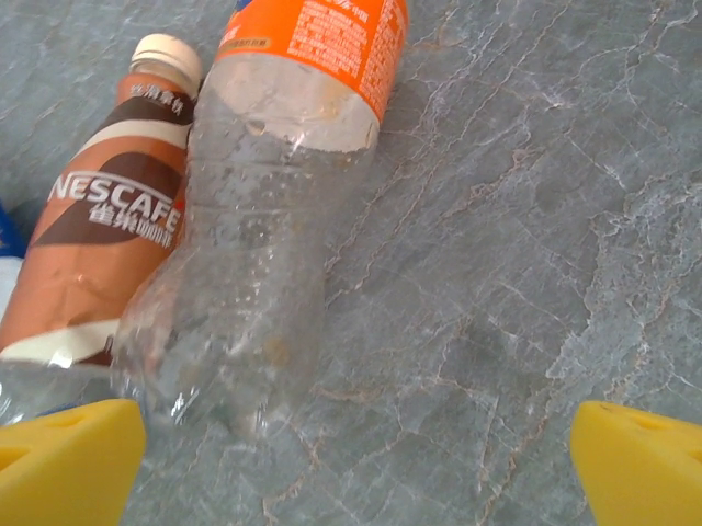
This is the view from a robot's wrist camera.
[request] What's the additional depth of the point at <160, 461> compared with the brown-labelled bottle @ <100, 264>? Roughly is fine.
[reply] 37 millimetres behind.
[request] Ranking the point at <218, 204> and the point at <18, 450> by distance from the camera, which comes out farther?
[reply] The point at <218, 204>, I'd say.
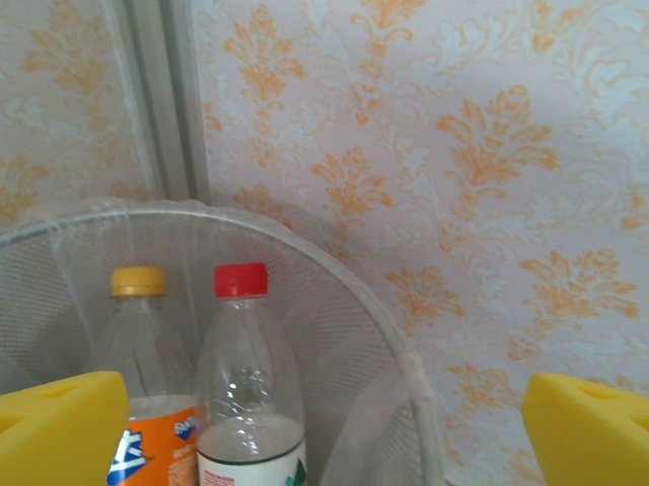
[request] Ranking the point at <40, 158> and the point at <354, 281> by distance from the camera, which comes out farther?
[reply] The point at <40, 158>, I'd say.
